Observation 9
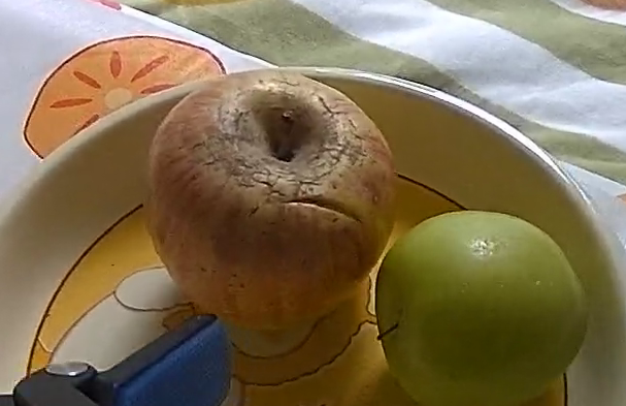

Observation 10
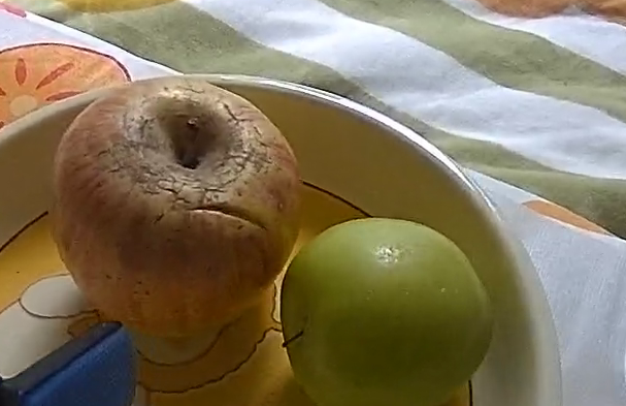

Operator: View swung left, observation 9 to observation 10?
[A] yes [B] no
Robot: B
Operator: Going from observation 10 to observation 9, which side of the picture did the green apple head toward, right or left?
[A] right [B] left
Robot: A
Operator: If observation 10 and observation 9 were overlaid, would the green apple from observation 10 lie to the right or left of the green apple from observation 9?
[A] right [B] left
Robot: B
